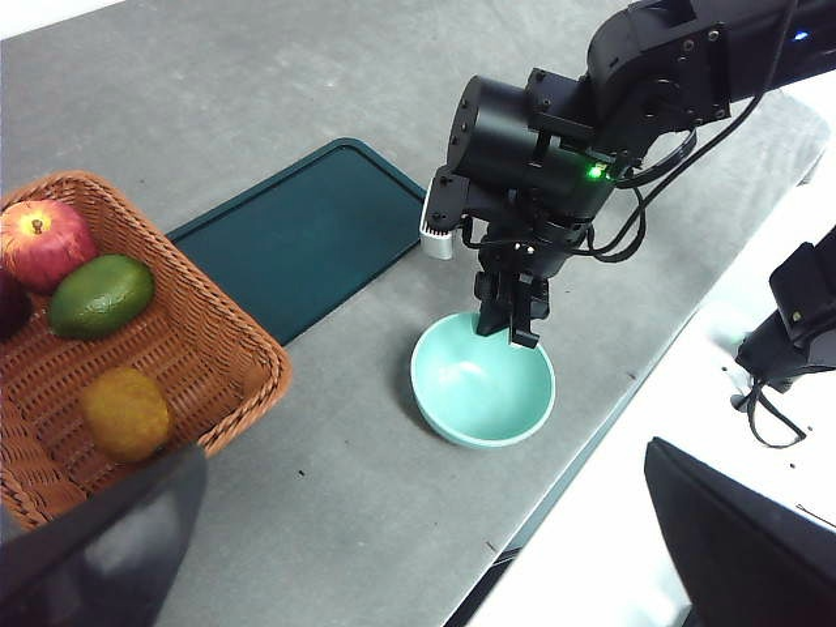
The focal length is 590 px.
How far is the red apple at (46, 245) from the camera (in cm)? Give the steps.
True size: about 6.7 cm
Opposite edges: (13, 205), (68, 272)
Size in pixels = sqrt((68 - 13)^2 + (272 - 205)^2) = 87 px
Distance from the camera = focal length * true size / size in pixels = 590 * 6.7 / 87 = 45.4 cm
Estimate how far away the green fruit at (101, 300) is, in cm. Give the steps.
True size: about 5.6 cm
Opposite edges: (79, 267), (119, 328)
Size in pixels = sqrt((119 - 79)^2 + (328 - 267)^2) = 73 px
Distance from the camera = focal length * true size / size in pixels = 590 * 5.6 / 73 = 45.3 cm
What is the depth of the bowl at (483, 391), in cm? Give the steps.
True size: about 12.2 cm
Opposite edges: (413, 352), (545, 419)
Size in pixels = sqrt((545 - 413)^2 + (419 - 352)^2) = 148 px
Distance from the camera = focal length * true size / size in pixels = 590 * 12.2 / 148 = 48.6 cm
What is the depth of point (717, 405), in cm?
56.7
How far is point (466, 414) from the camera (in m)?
0.516
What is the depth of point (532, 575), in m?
0.457
